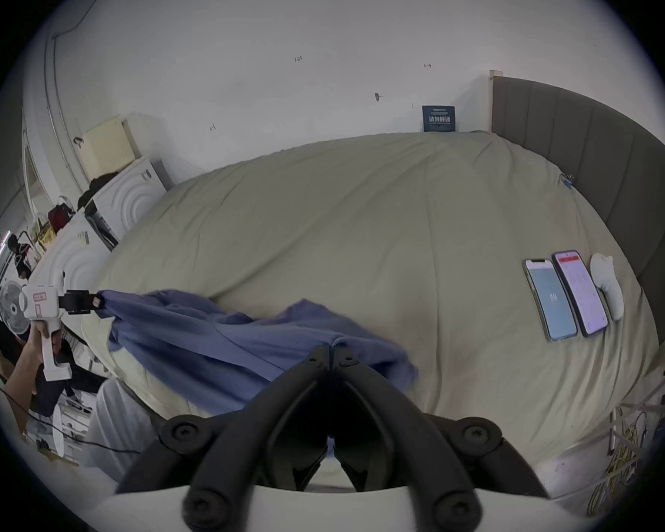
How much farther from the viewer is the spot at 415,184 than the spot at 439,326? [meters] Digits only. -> 0.216
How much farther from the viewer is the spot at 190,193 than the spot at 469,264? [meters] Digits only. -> 0.599
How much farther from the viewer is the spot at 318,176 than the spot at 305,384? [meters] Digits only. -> 0.518
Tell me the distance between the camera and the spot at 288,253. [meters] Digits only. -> 0.384
